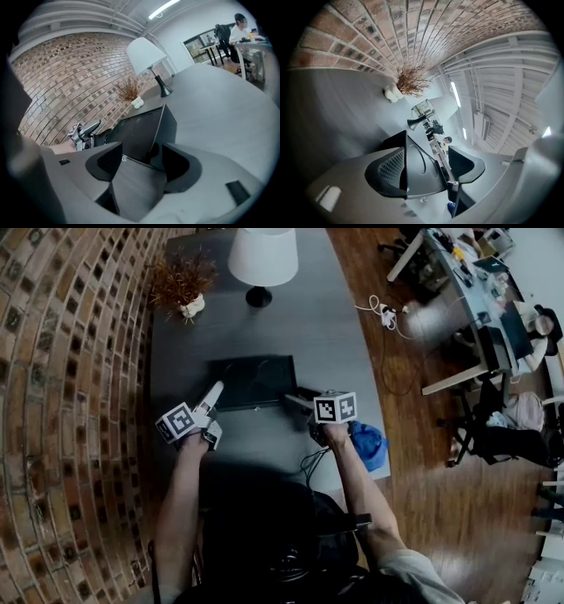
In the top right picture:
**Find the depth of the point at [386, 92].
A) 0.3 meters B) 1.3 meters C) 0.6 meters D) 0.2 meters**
A

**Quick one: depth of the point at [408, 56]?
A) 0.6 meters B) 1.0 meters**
A

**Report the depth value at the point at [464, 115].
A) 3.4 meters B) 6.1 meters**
A

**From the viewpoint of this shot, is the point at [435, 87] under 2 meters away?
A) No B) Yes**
A

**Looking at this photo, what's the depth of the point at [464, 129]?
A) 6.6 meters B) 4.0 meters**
B

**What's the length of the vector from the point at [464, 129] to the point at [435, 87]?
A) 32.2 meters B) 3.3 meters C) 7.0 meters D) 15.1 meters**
B

